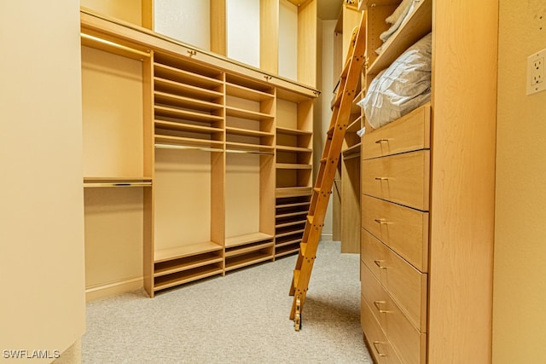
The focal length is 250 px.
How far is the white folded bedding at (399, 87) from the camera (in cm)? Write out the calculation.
Edges: (357, 104), (431, 41)
Real span ~ 39.0 cm
Span in pixels = sqrt((431 - 357)**2 + (104 - 41)**2) = 97 px
Depth = focal length * real span / span in pixels = 250 * 39.0 / 97 = 100.5 cm
